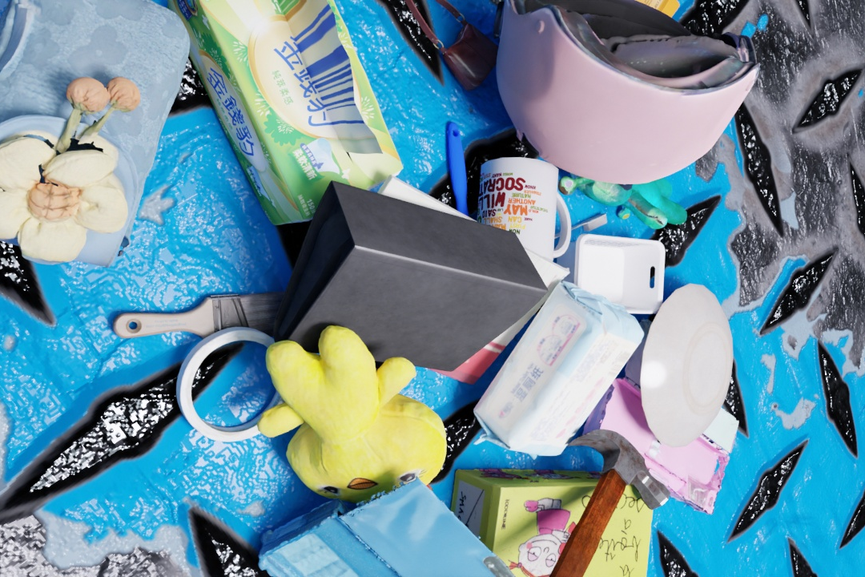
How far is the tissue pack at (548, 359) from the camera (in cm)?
71.0
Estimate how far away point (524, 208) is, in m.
0.68
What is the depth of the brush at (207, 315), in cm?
58.7
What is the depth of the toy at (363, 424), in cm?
59.7
